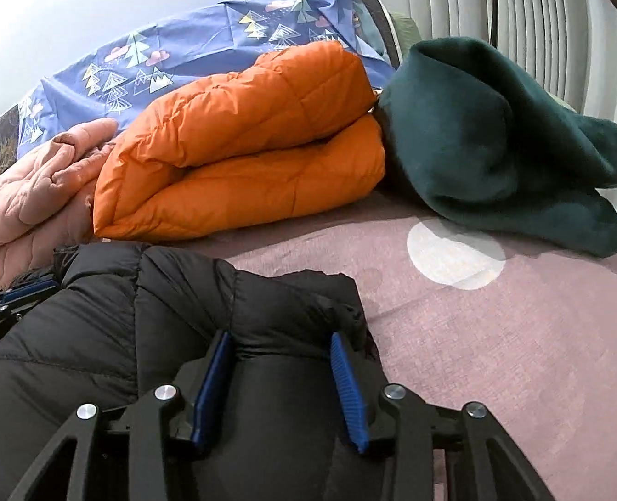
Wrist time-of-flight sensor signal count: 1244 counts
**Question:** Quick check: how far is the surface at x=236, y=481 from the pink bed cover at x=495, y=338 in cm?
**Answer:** 12.4 centimetres

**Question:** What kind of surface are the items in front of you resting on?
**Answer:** They are resting on a dusty pink fabric cover with a white dot on it.

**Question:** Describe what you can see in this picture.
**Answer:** Two gripper fingers with blue pads are at a black quilted padded item, with a folded orange quilted item, a dark green soft cloth, a pink quilted item and a blue fabric printed with trees and mountains behind it.

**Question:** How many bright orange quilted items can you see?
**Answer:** Just one

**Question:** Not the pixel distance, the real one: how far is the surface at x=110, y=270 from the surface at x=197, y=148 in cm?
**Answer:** 9.8 centimetres

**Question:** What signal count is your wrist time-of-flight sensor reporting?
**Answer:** My wrist time-of-flight sensor is reporting 1244 counts.

